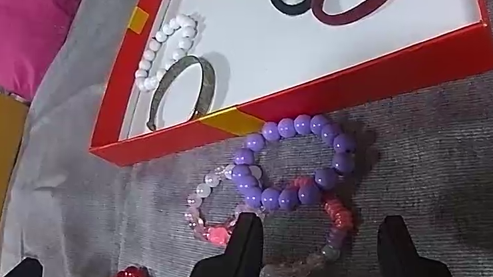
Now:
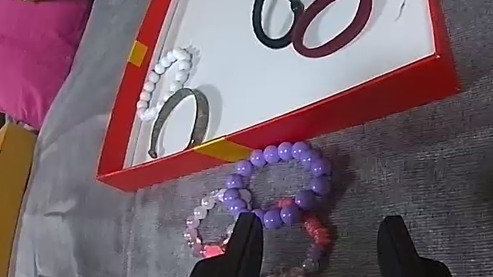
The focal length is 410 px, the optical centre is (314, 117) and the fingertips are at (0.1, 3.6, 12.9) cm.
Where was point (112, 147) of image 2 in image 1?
[107, 118]
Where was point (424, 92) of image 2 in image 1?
[461, 66]
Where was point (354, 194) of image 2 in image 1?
[381, 173]
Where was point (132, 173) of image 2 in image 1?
[128, 146]
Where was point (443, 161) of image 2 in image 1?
[482, 141]
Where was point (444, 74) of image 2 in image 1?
[485, 45]
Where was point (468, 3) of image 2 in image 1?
out of view
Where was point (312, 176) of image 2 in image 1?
[334, 152]
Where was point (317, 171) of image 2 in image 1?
[339, 147]
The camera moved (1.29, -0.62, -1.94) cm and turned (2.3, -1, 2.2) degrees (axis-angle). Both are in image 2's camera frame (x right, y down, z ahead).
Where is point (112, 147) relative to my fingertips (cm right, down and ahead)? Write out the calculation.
Same point in image 1: (107, 118)
Lens distortion: too large to triangulate
Estimated depth ≈ 30.3 cm
Right of the camera ≈ -16.4 cm
Down from the camera ≈ 2.5 cm
From the fingertips = (right, down, depth) − fingertips = (-16.4, 2.5, 30.3) − (0.1, 3.6, 12.9) = (-16.5, -1.1, 17.4) cm
Is that point where the fingertips would close? no
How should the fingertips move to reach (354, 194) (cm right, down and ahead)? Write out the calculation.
Same point in image 1: (381, 173)
Lens distortion: small
With the camera's turn undone = (381, 173) rotated by (-2.3, 1, -2.2) degrees = (391, 187)
Disparity in x = 391 − 354 = 37 px
Pixels from centre = 391 − 314 = 77 px
Depth = (focal length × move right − pixels from centre × move ahead) / disparity = (410 × 1.29 − 77 × (-1.94)) / 37 = (528.9 − (-149.38)) / 37 = 678.28 / 37 = 18.3 cm
Right of the camera = (x − centre x) × depth / focal length = (354 − 314) × 18.3 / 410 = 1.8 cm
Down from the camera = (y − centre y) × depth / focal length = (194 − 117) × 18.3 / 410 = 3.4 cm
From the fingertips = (right, down, depth) − fingertips = (1.8, 3.4, 18.3) − (0.1, 3.6, 12.9) = (1.7, -0.2, 5.4) cm
Is that point where the fingertips would close? no
